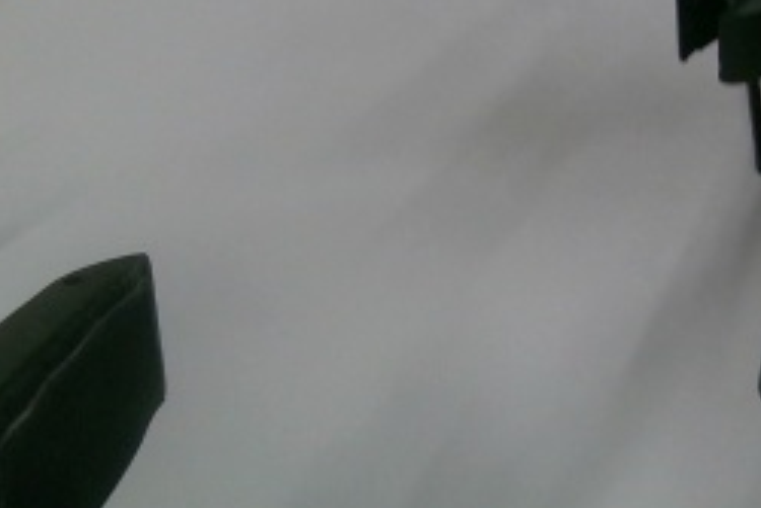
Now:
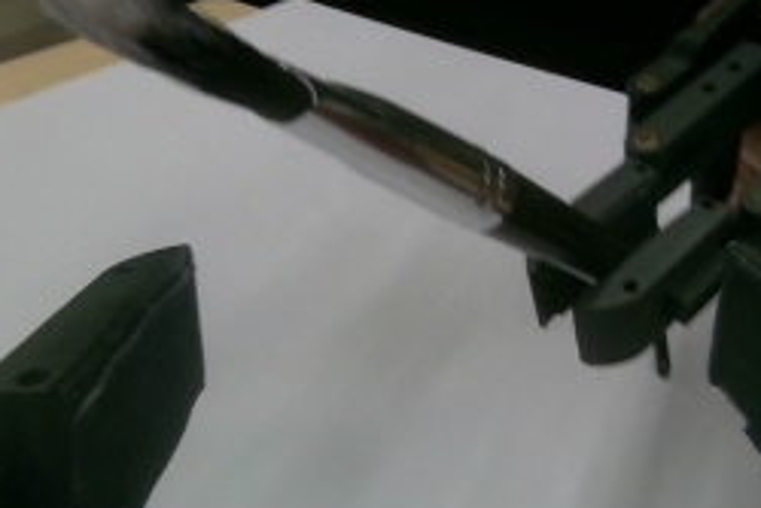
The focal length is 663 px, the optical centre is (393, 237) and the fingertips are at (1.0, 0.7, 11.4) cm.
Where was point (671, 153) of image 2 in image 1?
out of view
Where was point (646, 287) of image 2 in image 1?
out of view
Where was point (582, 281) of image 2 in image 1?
[726, 2]
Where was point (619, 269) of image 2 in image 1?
out of view
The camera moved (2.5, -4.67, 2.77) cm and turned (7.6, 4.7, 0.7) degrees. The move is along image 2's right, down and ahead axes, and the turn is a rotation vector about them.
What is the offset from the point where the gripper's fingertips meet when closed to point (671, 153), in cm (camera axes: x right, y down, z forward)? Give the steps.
In image 1: out of view, so can't triangulate
Estimated depth ≈ 16.2 cm
Right of the camera = (x − centre x) × depth ÷ focal length = (671 − 393) × 16.2 ÷ 663 = 6.8 cm
Down from the camera = (y − centre y) × depth ÷ focal length = (153 − 237) × 16.2 ÷ 663 = -2.1 cm
From the fingertips = (right, down, depth) − fingertips = (6.8, -2.1, 16.2) − (1.0, 0.7, 11.4) = (5.8, -2.8, 4.8) cm
Between the fingers? no
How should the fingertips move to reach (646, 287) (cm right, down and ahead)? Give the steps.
In image 1: out of view, so can't triangulate
Estimated depth ≈ 13.2 cm
Right of the camera = (x − centre x) × depth ÷ focal length = (646 − 393) × 13.2 ÷ 663 = 5.0 cm
Down from the camera = (y − centre y) × depth ÷ focal length = (287 − 237) × 13.2 ÷ 663 = 1.0 cm
From the fingertips = (right, down, depth) − fingertips = (5.0, 1.0, 13.2) − (1.0, 0.7, 11.4) = (4.0, 0.3, 1.8) cm
Between the fingers? no
